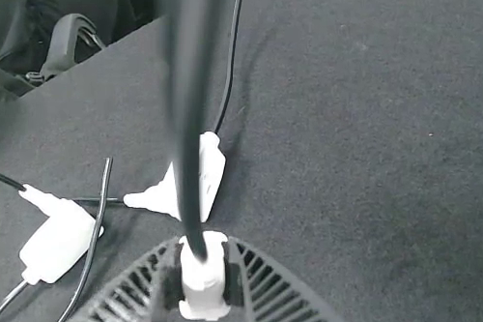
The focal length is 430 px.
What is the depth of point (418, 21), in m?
0.274
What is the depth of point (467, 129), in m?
0.224
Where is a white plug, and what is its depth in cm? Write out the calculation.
Location: (203, 279)
Edge pixels: (182, 276), (225, 276)
Size in the image = 225 - 182 = 43 px
True size ~ 1.2 cm
Depth = focal length * true size / size in the image = 430 * 1.2 / 43 = 12.0 cm
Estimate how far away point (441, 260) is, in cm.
19.5
